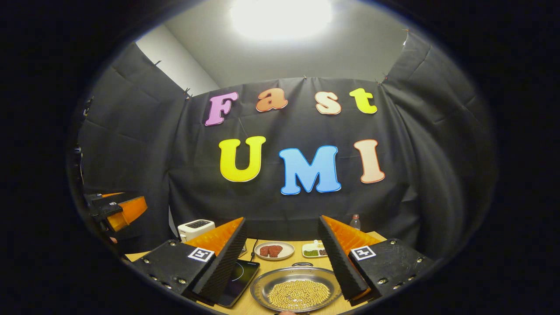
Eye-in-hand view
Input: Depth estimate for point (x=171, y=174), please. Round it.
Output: 82 centimetres.
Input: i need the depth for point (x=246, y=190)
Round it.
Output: 82 centimetres.
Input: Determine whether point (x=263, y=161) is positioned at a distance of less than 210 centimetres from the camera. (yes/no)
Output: Yes.
